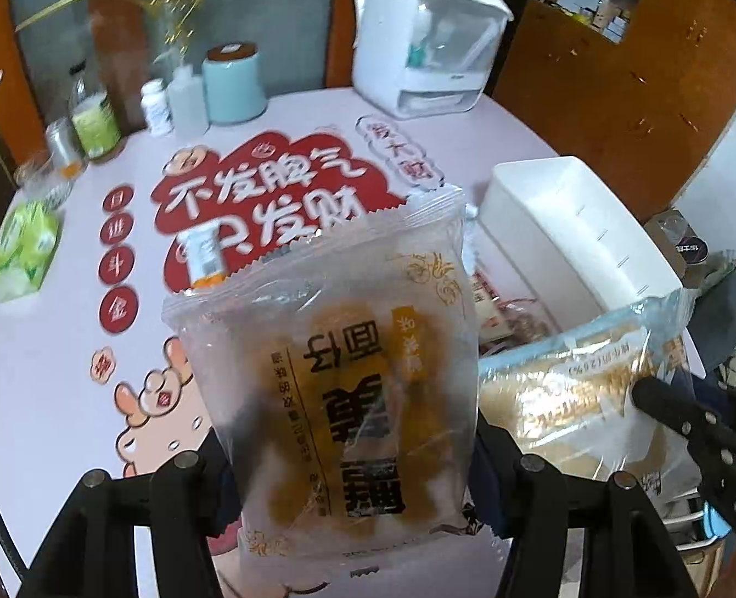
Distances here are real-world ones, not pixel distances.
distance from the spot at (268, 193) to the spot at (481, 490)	429 mm
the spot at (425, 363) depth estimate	90 mm
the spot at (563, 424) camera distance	138 mm
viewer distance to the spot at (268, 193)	423 mm
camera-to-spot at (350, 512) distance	84 mm
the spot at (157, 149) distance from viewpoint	454 mm
